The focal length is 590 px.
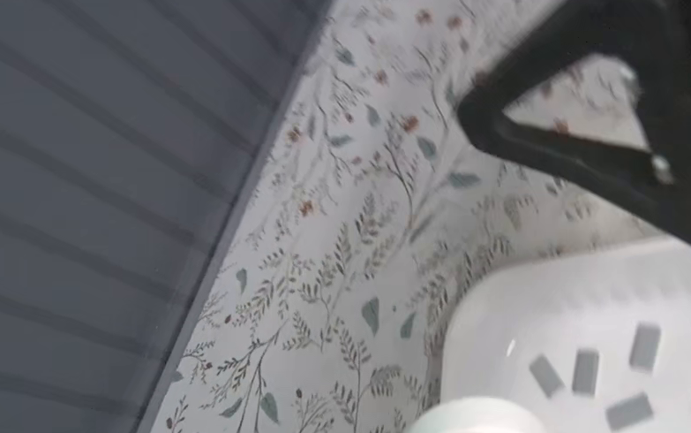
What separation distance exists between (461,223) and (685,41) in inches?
15.49

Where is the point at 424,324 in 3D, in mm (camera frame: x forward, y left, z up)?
(465, -64, -81)

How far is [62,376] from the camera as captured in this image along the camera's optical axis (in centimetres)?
59.8

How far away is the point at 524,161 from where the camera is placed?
0.16 meters

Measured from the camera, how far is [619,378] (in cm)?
35.0

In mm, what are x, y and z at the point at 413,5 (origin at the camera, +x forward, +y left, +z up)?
(633, -76, 200)

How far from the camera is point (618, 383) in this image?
1.146 feet

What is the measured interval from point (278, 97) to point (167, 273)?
223 millimetres

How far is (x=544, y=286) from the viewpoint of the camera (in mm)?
367

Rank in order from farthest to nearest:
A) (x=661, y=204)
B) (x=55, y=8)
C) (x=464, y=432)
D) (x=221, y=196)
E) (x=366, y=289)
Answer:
(x=221, y=196) → (x=55, y=8) → (x=366, y=289) → (x=661, y=204) → (x=464, y=432)

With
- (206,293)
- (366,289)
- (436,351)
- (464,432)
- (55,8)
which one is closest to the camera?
(464,432)

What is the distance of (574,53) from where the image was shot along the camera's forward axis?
0.12 metres

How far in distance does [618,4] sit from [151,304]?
0.61 metres

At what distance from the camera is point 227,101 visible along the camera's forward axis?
68.9 centimetres

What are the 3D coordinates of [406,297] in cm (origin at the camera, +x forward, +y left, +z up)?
(48.7, -5.3, -6.3)

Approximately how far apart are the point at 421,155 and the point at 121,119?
0.28 meters

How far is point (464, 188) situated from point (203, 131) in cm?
30.2

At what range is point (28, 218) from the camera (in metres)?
0.57

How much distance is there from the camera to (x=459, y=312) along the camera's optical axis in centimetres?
37.2

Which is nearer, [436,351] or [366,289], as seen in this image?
[436,351]

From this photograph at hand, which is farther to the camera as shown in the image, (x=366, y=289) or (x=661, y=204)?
(x=366, y=289)

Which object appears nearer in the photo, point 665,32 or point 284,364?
point 665,32

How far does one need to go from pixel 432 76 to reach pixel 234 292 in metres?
0.27
